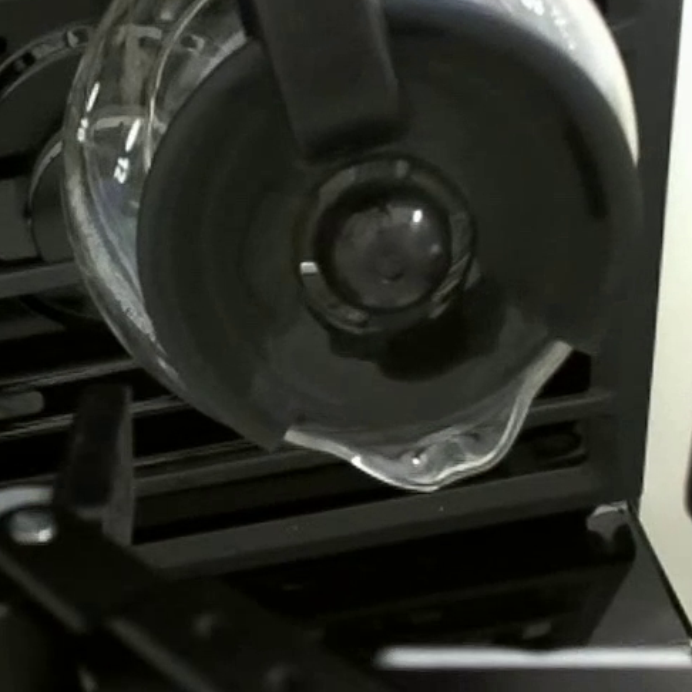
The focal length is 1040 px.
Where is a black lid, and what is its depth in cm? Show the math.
Location: (513, 140)
Opposite edges: (146, 305), (626, 139)
Span in pixels = sqrt((626 - 146)^2 + (305 - 139)^2) = 508 px
Physical span: about 10.6 cm
Depth = focal length * physical span / span in pixels = 1040 * 10.6 / 508 = 21.7 cm
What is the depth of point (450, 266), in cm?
22.7
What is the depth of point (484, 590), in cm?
50.3
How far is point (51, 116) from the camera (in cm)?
39.5
